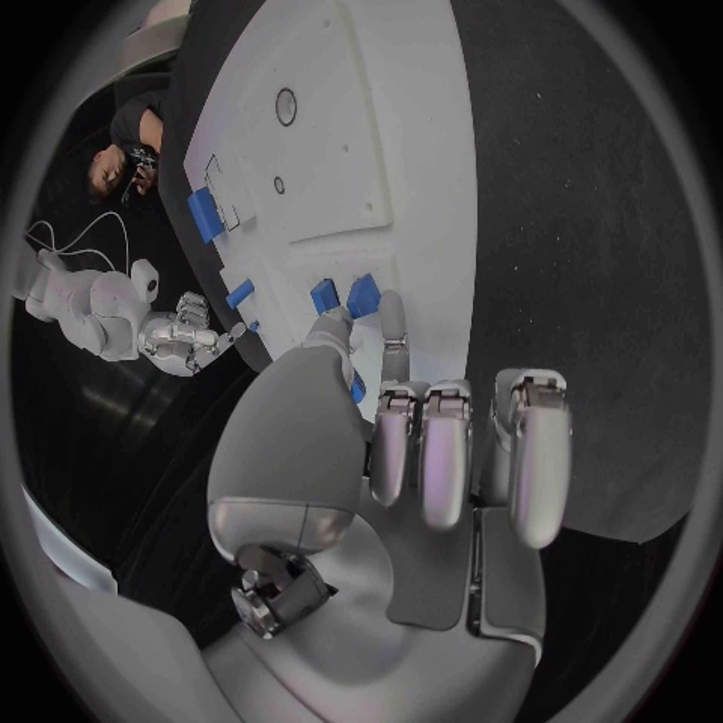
Operator: Identify whichever of the surface at (x=363, y=217) and the surface at (x=235, y=256) lies farther from the camera. Tell me briefly.
Robot: The surface at (x=235, y=256) is deeper.
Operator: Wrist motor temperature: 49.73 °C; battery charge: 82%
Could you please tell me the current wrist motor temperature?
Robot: The wrist motor temperature is 49.73 °C.
Operator: distance from camera to the surface at (x=344, y=166), in cm? Roughly is fine. Tell me briefly.
Robot: Its depth is about 10 centimeters.
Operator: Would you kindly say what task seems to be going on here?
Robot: A robot hand appears to be reaching for or handling small blue pieces on a table.
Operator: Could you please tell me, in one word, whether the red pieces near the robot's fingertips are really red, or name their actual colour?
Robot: Blue
Operator: How far is the block at (x=362, y=294) from me, looking through this camera, in cm? Roughly is fine. Tell me briefly.
Robot: Looks like 14 centimeters.
Operator: Tell me the distance between the surface at (x=187, y=392) and the block at (x=362, y=294). [cm] Roughly is fine. Tell me briefly.
Robot: Roughly 129 centimeters.
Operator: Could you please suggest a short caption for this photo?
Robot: Robot hand reaching over a white work surface
